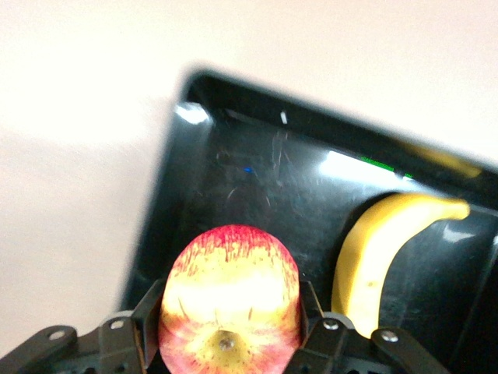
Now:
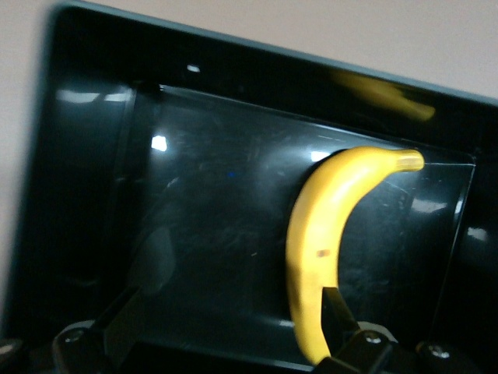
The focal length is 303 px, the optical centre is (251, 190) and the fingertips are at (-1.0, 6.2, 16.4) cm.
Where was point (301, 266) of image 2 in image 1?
[351, 293]
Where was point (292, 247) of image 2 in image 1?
[341, 274]
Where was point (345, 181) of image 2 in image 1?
[399, 224]
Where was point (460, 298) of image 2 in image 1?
[483, 333]
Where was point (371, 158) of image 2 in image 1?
[424, 207]
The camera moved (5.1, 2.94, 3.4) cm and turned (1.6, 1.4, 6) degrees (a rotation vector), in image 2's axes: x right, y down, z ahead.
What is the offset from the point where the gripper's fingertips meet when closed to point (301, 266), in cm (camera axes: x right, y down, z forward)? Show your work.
Same point in image 1: (351, 293)
Lens distortion: small
With the camera's turn undone = (351, 293) rotated by (-1.6, -1.4, -6) degrees = (354, 291)
Disparity in x = 354 − 301 = 53 px
Pixels from centre = 354 − 251 = 103 px
Depth = (focal length × move right − pixels from centre × move ahead) ÷ disparity = (303 × 5.1 − 103 × 3.4) ÷ 53 = (1545.3 − 350.2) ÷ 53 = 1195.1 ÷ 53 = 22.5 cm
Right of the camera = (x − centre x) × depth ÷ focal length = (301 − 251) × 22.5 ÷ 303 = 3.7 cm
Down from the camera = (y − centre y) × depth ÷ focal length = (266 − 190) × 22.5 ÷ 303 = 5.6 cm
Offset = (right, down, depth) − fingertips = (3.7, 5.6, 22.5) − (-1.0, 6.2, 16.4) = (4.7, -0.6, 6.1) cm
Between the fingers? no
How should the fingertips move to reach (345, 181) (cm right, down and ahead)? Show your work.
Same point in image 1: (399, 224)
Lens distortion: small
With the camera's turn undone = (399, 224) rotated by (-1.6, -1.4, -6) degrees = (393, 217)
Disparity in x = 393 − 345 = 48 px
Pixels from centre = 393 − 251 = 142 px
Depth = (focal length × move right − pixels from centre × move ahead) ÷ disparity = (303 × 5.1 − 142 × 3.4) ÷ 48 = (1545.3 − 482.8) ÷ 48 = 1062.5 ÷ 48 = 22.1 cm
Right of the camera = (x − centre x) × depth ÷ focal length = (345 − 251) × 22.1 ÷ 303 = 6.9 cm
Down from the camera = (y − centre y) × depth ÷ focal length = (181 − 190) × 22.1 ÷ 303 = -0.7 cm
Offset = (right, down, depth) − fingertips = (6.9, -0.7, 22.1) − (-1.0, 6.2, 16.4) = (7.9, -6.9, 5.7) cm
Between the fingers? no
